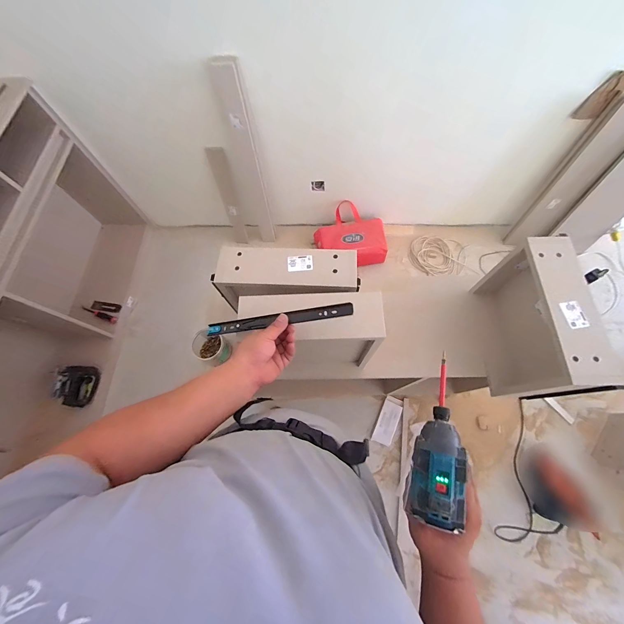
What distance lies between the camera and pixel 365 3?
50.48 inches

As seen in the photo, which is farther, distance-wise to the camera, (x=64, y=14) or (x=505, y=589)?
(x=505, y=589)

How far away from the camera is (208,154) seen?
1.430m

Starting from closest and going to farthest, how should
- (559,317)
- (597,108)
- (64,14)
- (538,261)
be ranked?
(559,317) → (538,261) → (64,14) → (597,108)

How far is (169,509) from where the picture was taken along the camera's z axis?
0.234 metres

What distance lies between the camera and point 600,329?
23.04 inches

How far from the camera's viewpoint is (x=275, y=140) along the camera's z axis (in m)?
1.481

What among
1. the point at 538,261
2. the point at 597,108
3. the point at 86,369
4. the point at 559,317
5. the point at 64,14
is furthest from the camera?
the point at 86,369

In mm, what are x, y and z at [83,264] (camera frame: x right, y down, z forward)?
(-1282, -265, 1584)

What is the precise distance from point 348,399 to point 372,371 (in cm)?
35.1

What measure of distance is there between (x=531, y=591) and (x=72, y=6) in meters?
2.949

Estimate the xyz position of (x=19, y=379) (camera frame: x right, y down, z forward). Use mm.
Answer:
(-1462, 336, 1410)

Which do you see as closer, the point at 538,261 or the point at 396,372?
the point at 538,261

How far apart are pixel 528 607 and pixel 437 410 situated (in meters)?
1.611

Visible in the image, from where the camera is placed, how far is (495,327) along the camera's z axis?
888 mm

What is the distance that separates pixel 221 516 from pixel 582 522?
5.801 ft

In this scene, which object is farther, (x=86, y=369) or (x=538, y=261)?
(x=86, y=369)

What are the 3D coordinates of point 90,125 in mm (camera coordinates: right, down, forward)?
(-1067, -900, 1361)

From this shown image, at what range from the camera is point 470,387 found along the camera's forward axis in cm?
131.2

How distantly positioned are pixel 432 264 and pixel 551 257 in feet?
3.587

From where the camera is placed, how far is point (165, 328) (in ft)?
5.643

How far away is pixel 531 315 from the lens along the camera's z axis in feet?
2.647

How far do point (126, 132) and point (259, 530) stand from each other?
1.894 meters
